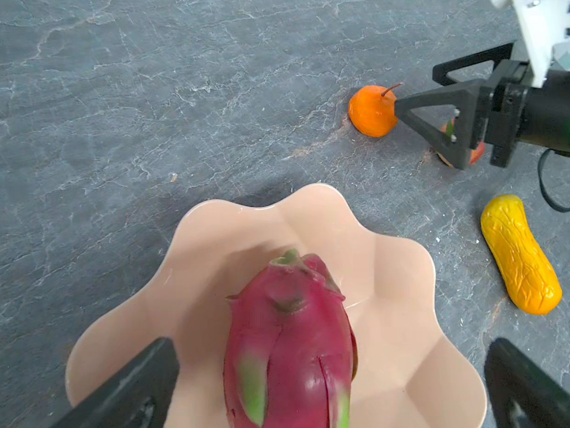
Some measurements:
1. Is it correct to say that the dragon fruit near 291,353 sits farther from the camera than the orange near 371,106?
no
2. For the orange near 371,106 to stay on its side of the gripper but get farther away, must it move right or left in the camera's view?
right
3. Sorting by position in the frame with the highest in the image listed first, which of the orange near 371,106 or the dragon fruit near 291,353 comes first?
the orange
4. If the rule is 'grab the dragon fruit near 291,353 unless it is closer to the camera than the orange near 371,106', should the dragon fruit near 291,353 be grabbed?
no
